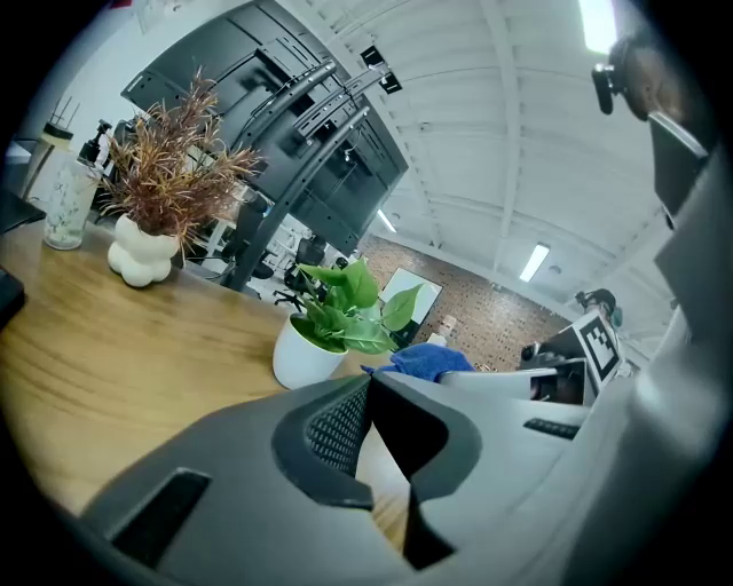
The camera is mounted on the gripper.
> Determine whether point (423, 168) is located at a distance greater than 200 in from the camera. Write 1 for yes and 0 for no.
0
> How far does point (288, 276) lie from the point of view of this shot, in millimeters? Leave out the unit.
2215
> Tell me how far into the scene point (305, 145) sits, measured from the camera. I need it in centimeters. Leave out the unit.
49.0
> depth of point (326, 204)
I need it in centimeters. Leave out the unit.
66.8
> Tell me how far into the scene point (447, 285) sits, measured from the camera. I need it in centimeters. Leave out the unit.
354.2
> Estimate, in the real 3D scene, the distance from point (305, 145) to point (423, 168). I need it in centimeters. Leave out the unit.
247.5
